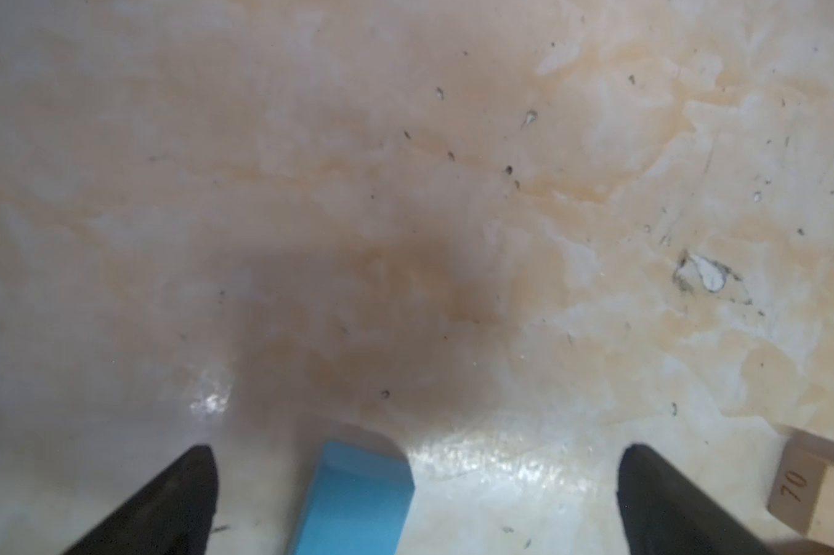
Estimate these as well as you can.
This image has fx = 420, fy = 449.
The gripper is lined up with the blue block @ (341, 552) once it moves 2 cm to the left and 4 cm down.
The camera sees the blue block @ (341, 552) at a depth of 12 cm.
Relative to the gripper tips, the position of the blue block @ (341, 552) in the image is lower.
